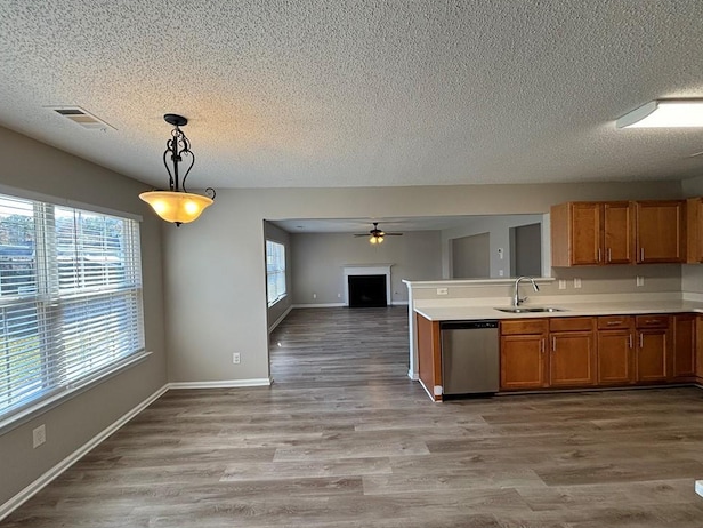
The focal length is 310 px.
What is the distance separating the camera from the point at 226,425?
290 cm

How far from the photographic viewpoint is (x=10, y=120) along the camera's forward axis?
74.0 inches

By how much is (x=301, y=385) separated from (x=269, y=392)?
15.8 inches

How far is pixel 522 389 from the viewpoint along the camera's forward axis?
3.41 meters

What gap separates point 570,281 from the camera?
398 cm

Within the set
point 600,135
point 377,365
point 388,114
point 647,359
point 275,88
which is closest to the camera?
point 275,88

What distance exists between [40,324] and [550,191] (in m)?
5.12

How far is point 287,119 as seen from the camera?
1.98 metres

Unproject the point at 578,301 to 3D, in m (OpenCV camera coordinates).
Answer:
(2.83, 0.47, 3.97)

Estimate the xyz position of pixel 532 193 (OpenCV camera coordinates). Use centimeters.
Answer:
(222, -86, 390)

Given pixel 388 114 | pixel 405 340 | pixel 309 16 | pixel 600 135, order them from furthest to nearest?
pixel 405 340, pixel 600 135, pixel 388 114, pixel 309 16

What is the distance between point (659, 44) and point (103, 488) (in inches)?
155

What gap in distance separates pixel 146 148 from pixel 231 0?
69.6 inches

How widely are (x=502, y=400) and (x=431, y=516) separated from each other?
187cm

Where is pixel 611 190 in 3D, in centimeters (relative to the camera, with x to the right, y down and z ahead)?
(318, -90, 391)

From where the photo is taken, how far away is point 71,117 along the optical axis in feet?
6.14

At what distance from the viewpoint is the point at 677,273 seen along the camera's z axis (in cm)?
402

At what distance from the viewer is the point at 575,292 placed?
398cm

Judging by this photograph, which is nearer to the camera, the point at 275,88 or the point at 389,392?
the point at 275,88

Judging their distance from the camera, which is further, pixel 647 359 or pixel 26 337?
pixel 647 359

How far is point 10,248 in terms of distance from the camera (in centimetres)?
198

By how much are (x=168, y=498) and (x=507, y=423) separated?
273 centimetres

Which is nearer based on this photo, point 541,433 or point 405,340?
point 541,433
